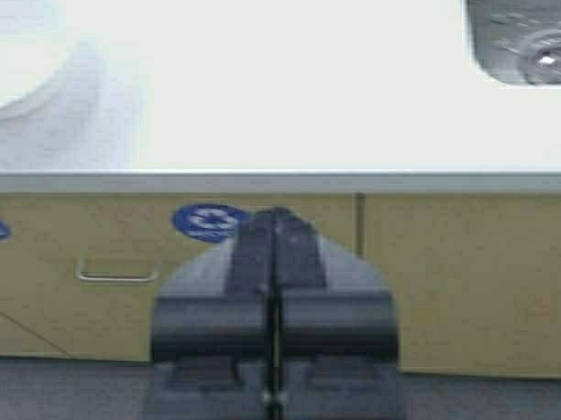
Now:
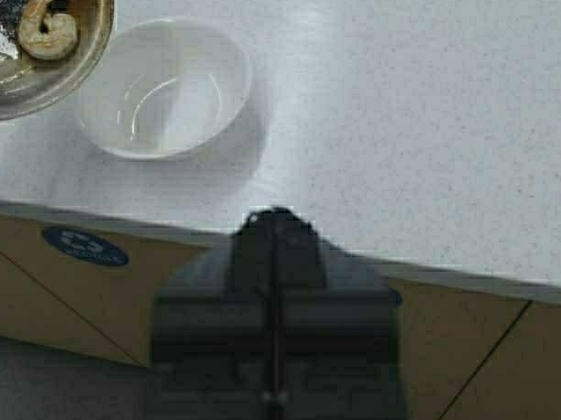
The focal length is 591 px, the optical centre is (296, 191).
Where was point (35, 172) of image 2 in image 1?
out of view
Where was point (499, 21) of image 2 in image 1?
out of view
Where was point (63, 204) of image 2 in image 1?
out of view
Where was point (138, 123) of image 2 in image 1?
out of view
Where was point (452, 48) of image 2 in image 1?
out of view
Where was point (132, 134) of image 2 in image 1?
out of view
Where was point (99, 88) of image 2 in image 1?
out of view
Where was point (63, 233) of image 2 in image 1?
out of view
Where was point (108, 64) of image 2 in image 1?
out of view
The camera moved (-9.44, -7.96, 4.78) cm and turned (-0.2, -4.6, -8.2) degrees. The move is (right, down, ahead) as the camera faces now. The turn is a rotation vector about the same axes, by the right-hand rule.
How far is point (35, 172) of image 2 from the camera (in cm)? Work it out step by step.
Match in image 1: out of view, so can't triangulate
Depth by eye ≈ 47.5 cm
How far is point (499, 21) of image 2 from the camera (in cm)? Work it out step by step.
Match in image 1: out of view, so can't triangulate
Depth by eye ≈ 51.0 cm
